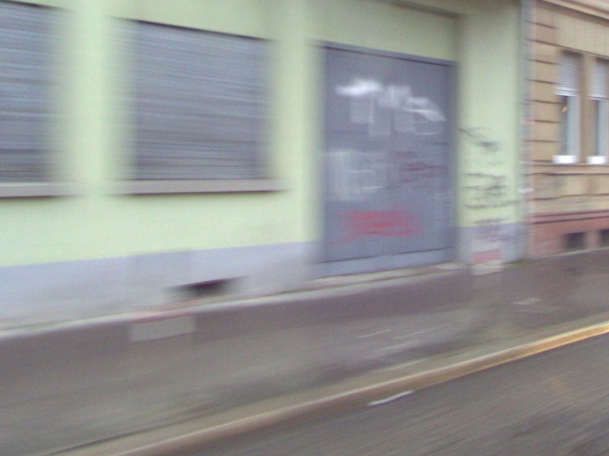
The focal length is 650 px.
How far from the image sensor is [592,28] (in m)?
10.9

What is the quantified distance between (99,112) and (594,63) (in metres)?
9.01

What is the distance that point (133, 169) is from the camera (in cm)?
675

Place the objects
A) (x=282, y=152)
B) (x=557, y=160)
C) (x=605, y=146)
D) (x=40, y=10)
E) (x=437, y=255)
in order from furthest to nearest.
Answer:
(x=605, y=146) → (x=557, y=160) → (x=437, y=255) → (x=282, y=152) → (x=40, y=10)

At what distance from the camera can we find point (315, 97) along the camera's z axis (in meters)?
7.65

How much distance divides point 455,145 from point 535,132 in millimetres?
1714

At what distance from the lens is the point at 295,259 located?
7.68 meters

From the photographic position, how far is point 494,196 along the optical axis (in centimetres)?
968

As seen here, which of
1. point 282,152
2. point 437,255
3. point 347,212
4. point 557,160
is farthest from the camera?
point 557,160

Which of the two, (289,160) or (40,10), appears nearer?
(40,10)

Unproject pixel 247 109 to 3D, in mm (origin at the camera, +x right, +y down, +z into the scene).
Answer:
(-634, -1297, 7421)

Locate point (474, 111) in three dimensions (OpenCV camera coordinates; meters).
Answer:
(2.49, -1.64, 9.28)

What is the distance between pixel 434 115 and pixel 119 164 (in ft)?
14.9

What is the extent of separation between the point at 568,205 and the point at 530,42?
9.12 feet

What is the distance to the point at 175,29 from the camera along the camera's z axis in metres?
6.87

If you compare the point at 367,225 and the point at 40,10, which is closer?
the point at 40,10

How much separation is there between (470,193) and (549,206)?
6.39 ft

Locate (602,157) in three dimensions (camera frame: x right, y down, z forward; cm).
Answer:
(555, -126, 1169)

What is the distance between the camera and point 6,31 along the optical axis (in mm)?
5987

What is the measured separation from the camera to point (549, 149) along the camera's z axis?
34.0ft

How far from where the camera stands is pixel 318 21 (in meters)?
7.78

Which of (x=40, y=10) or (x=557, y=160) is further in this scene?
(x=557, y=160)

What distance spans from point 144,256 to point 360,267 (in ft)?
9.61
